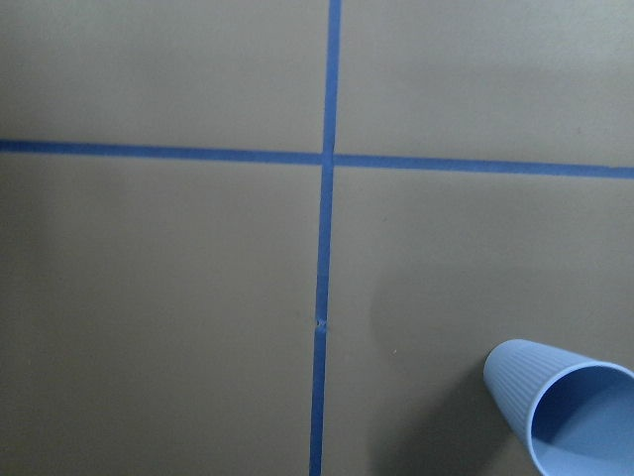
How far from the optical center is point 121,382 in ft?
1.25

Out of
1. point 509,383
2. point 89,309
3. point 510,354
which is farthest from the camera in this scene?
point 89,309

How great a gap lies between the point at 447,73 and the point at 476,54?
2.9 cm

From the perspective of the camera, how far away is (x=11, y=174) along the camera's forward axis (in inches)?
14.78

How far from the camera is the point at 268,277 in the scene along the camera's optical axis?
381 millimetres

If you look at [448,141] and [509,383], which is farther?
[448,141]

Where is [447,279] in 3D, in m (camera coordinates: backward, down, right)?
(-0.383, 0.032, 0.108)

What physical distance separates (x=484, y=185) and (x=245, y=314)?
22.5cm

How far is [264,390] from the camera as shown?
0.38m

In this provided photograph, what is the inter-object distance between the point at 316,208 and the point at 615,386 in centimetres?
24.6

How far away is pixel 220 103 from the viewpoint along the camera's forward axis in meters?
0.38

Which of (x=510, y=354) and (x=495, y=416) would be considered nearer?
(x=510, y=354)

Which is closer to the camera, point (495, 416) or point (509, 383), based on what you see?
point (509, 383)

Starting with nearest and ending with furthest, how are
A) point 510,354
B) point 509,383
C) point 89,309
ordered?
point 509,383 → point 510,354 → point 89,309

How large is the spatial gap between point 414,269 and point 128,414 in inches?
10.49

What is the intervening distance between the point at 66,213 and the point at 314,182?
20.4cm

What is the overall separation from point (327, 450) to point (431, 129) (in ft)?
0.92

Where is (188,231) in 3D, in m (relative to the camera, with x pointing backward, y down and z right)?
(-0.379, -0.008, -0.106)

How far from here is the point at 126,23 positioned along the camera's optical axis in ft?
1.23

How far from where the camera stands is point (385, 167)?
14.97 inches

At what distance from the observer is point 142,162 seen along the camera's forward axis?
37.7 centimetres

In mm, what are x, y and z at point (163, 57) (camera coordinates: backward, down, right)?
(-375, -149, -125)

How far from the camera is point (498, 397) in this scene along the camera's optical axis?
1.124ft
